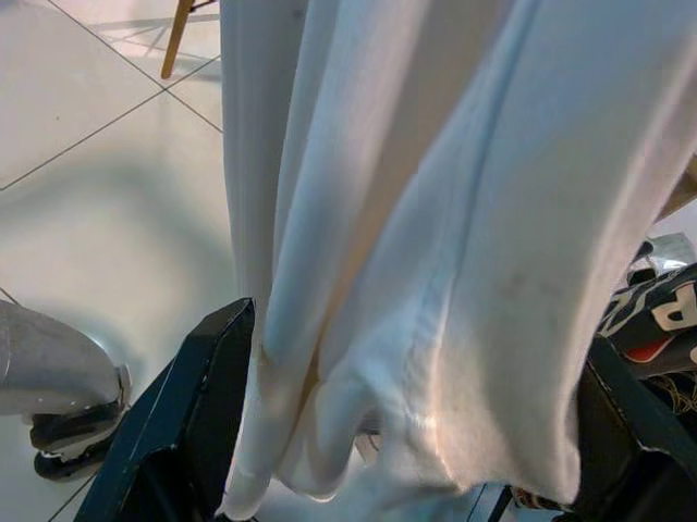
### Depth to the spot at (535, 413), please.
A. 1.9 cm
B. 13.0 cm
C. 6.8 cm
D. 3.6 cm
C

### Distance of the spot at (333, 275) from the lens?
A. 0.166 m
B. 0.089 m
B

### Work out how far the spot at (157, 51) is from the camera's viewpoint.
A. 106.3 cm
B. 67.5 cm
A

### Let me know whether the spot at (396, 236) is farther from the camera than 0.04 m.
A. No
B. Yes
B

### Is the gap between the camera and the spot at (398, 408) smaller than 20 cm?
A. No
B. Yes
B

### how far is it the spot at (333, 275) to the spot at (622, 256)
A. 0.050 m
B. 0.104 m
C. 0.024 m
A

